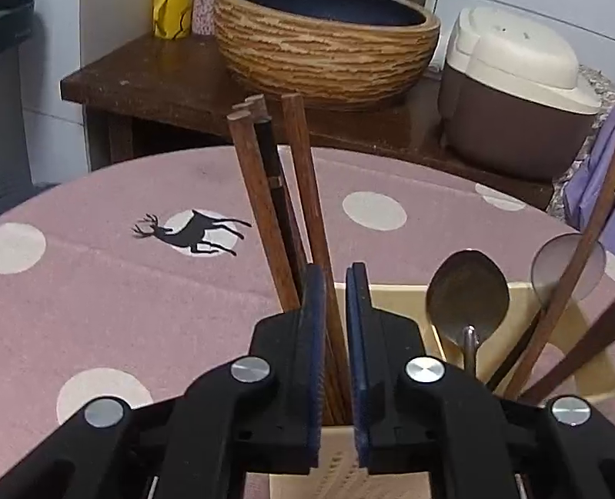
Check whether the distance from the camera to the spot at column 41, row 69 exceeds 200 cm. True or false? False
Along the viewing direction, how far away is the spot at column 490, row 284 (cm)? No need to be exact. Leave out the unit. 19
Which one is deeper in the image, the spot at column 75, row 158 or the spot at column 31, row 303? spot at column 75, row 158
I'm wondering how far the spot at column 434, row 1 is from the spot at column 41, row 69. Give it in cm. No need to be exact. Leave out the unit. 82
